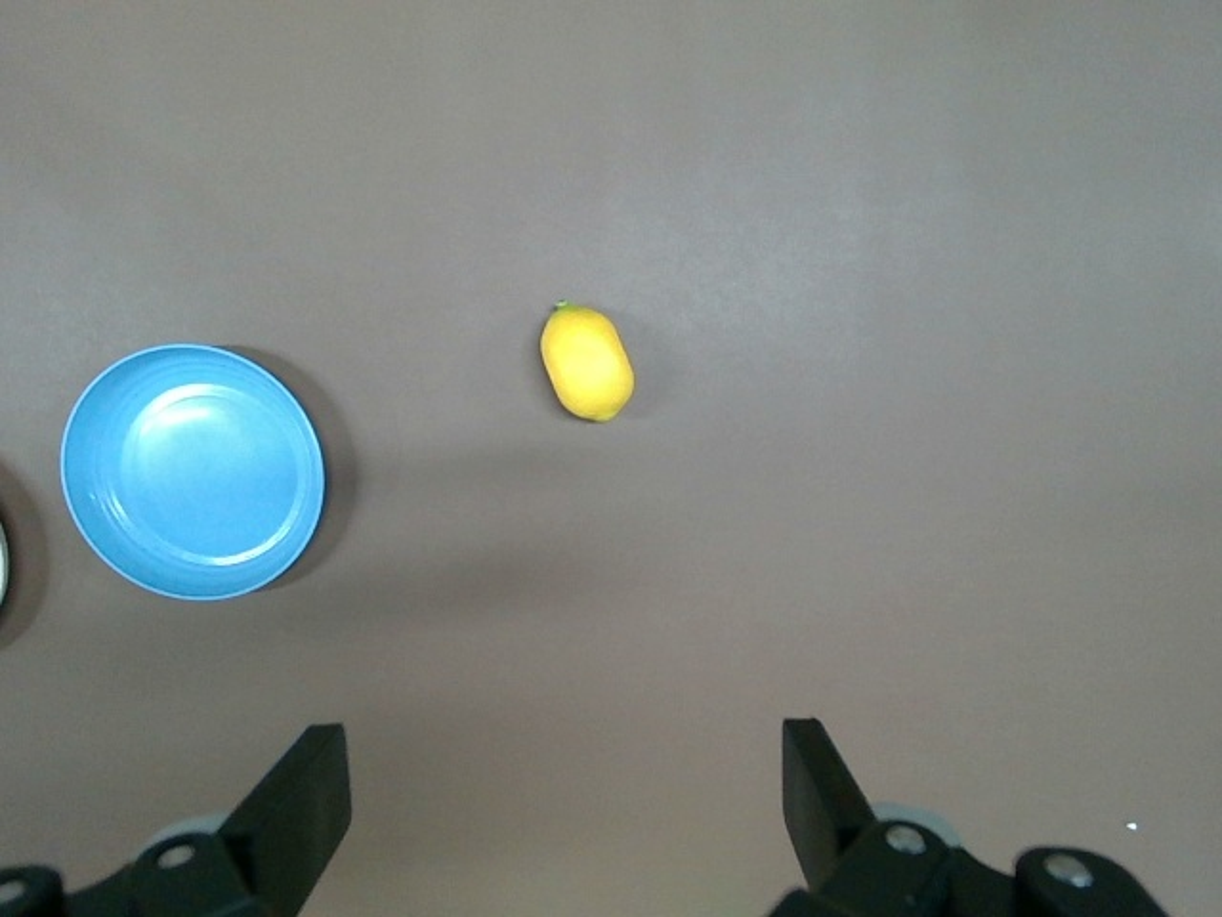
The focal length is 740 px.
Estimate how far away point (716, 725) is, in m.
0.620
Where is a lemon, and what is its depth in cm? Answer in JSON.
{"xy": [587, 363], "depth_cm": 53.3}
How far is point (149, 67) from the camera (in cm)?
54.4
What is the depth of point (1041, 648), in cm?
61.4
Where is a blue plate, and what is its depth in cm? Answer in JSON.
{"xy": [193, 457], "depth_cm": 57.6}
